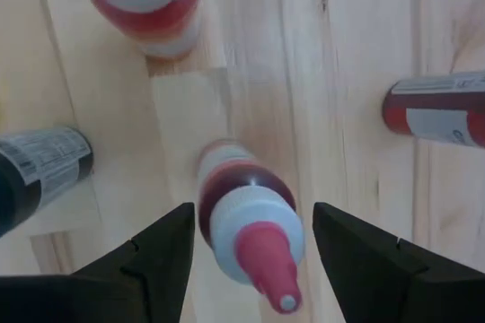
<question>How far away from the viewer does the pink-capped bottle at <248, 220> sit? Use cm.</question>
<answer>approximately 8.2 cm</answer>
